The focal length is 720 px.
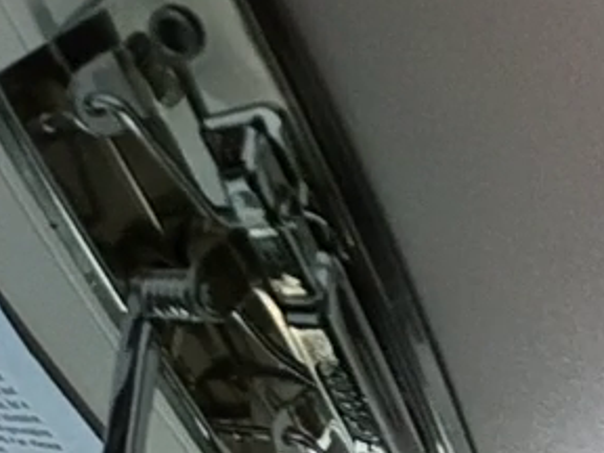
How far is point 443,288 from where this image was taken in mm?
72

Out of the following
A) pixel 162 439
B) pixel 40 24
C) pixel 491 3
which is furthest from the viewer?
pixel 162 439

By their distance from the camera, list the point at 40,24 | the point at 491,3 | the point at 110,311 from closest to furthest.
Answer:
the point at 491,3 → the point at 40,24 → the point at 110,311

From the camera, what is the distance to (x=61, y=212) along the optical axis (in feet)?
0.27

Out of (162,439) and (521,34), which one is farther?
(162,439)

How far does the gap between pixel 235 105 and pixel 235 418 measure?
5.0 cm

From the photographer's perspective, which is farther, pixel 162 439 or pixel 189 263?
pixel 162 439

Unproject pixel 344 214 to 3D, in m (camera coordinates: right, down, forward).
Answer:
(0.004, -0.001, 0.069)

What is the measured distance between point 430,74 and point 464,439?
0.05 m

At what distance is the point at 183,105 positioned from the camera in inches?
2.66

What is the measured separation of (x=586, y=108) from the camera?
54mm

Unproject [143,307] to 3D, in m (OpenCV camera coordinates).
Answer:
(-0.019, 0.010, 0.085)

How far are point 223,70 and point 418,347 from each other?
3.6 cm

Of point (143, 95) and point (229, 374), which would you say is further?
point (229, 374)

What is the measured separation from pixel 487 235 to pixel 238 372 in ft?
0.13

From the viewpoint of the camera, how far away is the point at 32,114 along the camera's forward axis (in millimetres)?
75

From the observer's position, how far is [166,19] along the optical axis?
2.48 inches

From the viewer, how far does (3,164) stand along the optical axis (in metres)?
0.10

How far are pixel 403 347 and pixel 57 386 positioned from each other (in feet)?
0.28

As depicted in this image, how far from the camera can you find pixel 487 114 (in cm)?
5.9

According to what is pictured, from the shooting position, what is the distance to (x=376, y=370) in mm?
79

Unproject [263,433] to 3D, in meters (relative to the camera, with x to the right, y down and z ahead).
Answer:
(-0.005, 0.029, 0.097)
